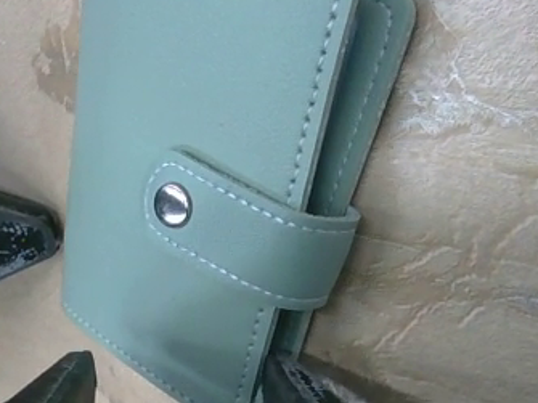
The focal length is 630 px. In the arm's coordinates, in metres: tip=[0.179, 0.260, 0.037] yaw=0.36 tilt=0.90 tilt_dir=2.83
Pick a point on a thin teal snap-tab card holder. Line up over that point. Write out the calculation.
Thin teal snap-tab card holder: pixel (230, 100)
Going straight down, the gripper lands at: (187, 360)
Offset right in the picture: about 0.012 m
Offset up in the picture: about 0.061 m
Picture right, in the arm's axes = (cos(yaw), sin(yaw)) = (cos(0.36), sin(0.36)) = (0.936, 0.352)
Picture up, in the arm's axes = (-sin(yaw), cos(yaw)) = (-0.352, 0.936)
Move = offset right * picture right + offset up * picture up = 0.012 * (0.936, 0.352) + 0.061 * (-0.352, 0.936) = (-0.010, 0.061) m
New position = tip + move = (0.179, 0.260) + (-0.010, 0.061) = (0.169, 0.321) m
Length of the move = sqrt((-0.010)^2 + 0.061^2) = 0.062 m
Lined up already (within 0.02 m)? 0.062 >= 0.02, so no
